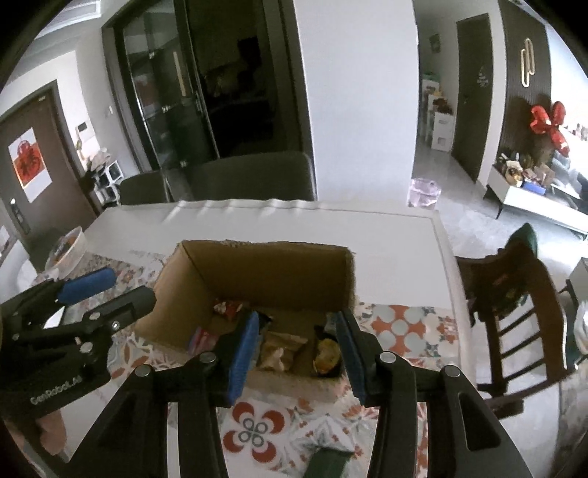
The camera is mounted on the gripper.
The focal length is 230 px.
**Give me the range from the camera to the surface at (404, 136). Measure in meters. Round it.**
About 1.03 meters.

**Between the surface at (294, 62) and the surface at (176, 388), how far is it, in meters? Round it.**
About 1.29 meters.

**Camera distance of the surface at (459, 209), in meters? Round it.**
About 1.64 meters.

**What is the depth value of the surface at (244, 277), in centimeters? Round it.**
About 31 centimeters.

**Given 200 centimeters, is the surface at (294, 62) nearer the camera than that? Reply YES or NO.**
YES.

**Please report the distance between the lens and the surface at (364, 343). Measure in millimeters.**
About 80 millimeters.

